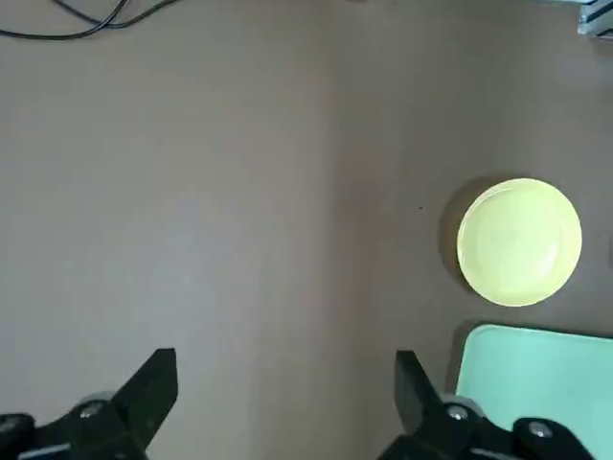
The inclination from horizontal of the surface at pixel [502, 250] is 0 degrees.
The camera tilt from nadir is 5 degrees.
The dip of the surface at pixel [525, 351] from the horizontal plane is 0 degrees.
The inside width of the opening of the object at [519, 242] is 17 centimeters.
